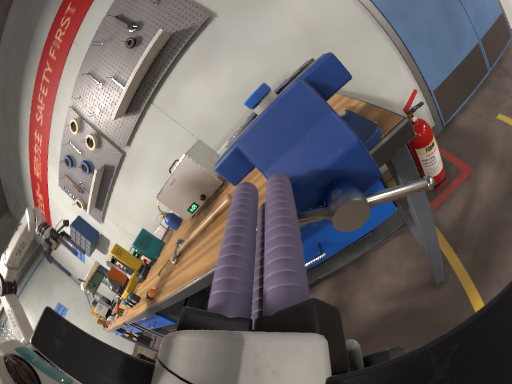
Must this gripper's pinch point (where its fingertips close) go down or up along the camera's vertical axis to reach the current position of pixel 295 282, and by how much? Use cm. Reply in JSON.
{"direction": "down", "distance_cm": 3.1}

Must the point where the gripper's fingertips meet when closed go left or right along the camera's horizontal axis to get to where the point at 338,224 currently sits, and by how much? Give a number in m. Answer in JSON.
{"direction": "right", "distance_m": 0.048}

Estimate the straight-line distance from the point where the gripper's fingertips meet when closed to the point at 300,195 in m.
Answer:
0.03

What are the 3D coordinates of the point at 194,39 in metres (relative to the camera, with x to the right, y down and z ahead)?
(-0.294, -0.730, 0.709)

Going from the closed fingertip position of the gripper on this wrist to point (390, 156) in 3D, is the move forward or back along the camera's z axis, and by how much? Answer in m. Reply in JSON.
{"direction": "forward", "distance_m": 0.067}

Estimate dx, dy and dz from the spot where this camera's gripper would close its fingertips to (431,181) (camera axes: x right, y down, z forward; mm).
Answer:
(127, -8, -34)

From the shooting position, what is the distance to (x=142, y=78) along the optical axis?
0.79 meters

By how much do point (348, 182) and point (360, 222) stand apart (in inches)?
1.15

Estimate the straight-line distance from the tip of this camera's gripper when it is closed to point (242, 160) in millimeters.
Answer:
41

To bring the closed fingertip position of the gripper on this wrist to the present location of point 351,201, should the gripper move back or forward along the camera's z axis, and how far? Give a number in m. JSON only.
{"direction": "back", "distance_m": 0.029}

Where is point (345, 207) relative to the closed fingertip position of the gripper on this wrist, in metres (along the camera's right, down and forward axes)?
(0.049, 0.010, -0.027)

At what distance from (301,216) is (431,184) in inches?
4.24

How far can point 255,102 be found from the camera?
0.17m

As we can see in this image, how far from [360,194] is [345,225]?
2.3 cm

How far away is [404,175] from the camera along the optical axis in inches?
9.94

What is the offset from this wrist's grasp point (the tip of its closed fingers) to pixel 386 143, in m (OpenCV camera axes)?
(0.154, -0.059, 0.059)

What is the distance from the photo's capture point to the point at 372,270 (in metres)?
0.82

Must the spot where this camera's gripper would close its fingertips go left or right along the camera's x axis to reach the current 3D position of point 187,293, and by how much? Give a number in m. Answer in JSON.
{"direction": "left", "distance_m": 0.175}

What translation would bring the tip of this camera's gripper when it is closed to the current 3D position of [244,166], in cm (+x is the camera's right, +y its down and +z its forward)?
(-1.6, -2.2, 2.9)

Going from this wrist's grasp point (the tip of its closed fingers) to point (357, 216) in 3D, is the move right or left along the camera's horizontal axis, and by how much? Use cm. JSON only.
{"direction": "right", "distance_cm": 6.1}
